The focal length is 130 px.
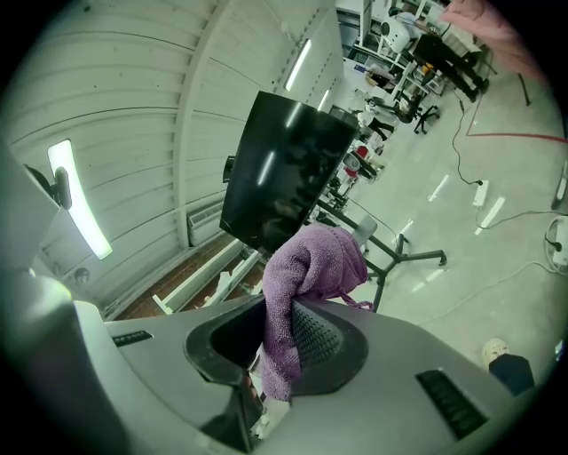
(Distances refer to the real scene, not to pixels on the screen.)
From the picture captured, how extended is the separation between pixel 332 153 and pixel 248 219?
0.84m

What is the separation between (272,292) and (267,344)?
0.05 m

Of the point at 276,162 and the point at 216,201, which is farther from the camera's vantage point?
the point at 216,201

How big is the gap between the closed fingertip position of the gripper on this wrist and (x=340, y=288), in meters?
0.06

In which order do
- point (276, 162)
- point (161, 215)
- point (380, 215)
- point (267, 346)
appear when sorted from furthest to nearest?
point (380, 215) > point (161, 215) > point (276, 162) > point (267, 346)

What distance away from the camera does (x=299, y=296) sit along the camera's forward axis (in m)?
0.10

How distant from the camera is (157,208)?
1.63 m

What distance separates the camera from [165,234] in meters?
1.95

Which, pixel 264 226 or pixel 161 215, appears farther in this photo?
pixel 161 215

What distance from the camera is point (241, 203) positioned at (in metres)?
1.12

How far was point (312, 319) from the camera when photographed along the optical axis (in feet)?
0.24

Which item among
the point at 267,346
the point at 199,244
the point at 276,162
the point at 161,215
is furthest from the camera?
the point at 199,244

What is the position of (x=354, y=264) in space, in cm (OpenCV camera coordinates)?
(6.8, 3.3, 11.3)

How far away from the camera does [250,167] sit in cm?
95.5

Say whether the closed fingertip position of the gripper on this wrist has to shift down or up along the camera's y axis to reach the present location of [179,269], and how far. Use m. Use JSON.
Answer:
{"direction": "down", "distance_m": 0.714}

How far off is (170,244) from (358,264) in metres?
2.99

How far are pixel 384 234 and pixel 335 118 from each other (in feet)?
5.70

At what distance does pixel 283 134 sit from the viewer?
30.67 inches

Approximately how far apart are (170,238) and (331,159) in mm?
2795

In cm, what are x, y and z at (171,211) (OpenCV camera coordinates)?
(-180.3, -29.1, 184.4)

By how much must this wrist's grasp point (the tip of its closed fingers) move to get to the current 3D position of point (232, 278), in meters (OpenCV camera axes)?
(-0.765, 0.750, 1.908)

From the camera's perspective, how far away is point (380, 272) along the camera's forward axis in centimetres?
103.7

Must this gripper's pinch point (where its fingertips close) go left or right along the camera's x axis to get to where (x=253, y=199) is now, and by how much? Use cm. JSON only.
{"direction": "left", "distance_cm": 21.9}

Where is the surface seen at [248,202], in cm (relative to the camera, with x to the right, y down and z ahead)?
(-27.7, -22.3, 109.6)

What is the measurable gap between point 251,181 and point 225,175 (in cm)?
30.5

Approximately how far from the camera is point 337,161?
0.75m
